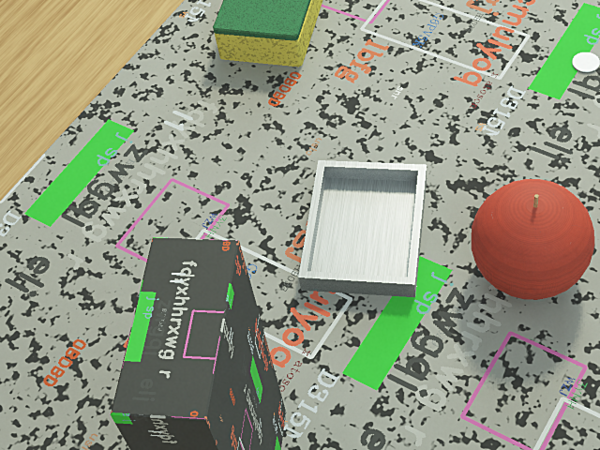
spatial distance the box near (198, 355) to the coin near (586, 63) (m): 0.453
the tray near (364, 229) depth from viewpoint (m): 0.746
farther from viewpoint the box near (198, 355) vs the coin near (586, 63): coin
point (253, 50) distance from viewpoint (m): 0.840
camera-to-point (172, 72) distance (m): 0.858
point (404, 97) vs point (174, 363) nearer camera: point (174, 363)
depth at point (258, 346) (m): 0.578
